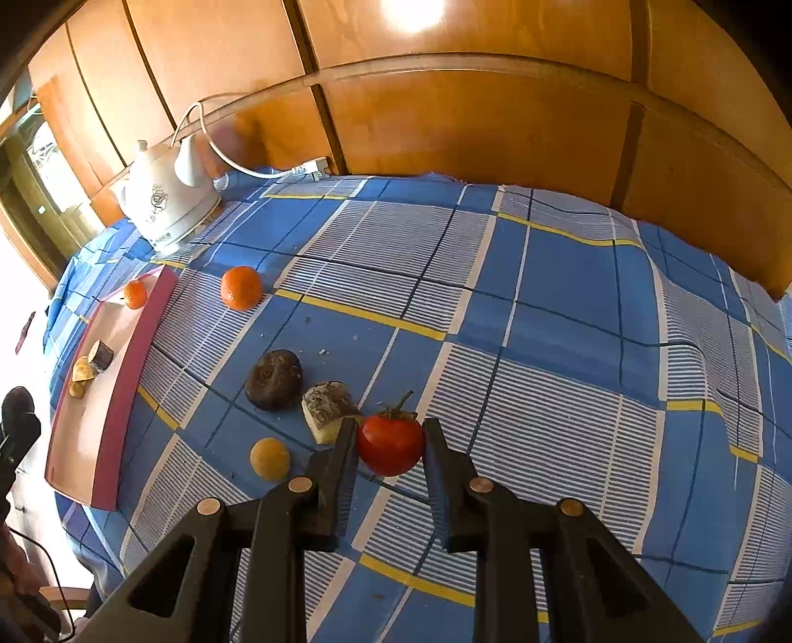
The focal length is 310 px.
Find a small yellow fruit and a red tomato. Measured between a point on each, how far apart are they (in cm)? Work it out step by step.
Small yellow fruit: pixel (269, 458), depth ≈ 16.4 cm
Red tomato: pixel (390, 445), depth ≈ 10.3 cm
Gap across the image ≈ 7.9 cm
Depth gap = 16.4 - 10.3 = 6.1 cm
Straight-line distance = √(gap across the image² + depth gap²) = √(7.9² + 6.1²) = 10.0 cm
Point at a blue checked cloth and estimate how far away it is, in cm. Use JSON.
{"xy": [544, 296], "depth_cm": 21.5}
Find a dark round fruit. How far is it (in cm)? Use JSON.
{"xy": [273, 380], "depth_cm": 19.0}
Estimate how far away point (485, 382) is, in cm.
18.9
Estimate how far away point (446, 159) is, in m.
0.326
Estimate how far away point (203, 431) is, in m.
0.200
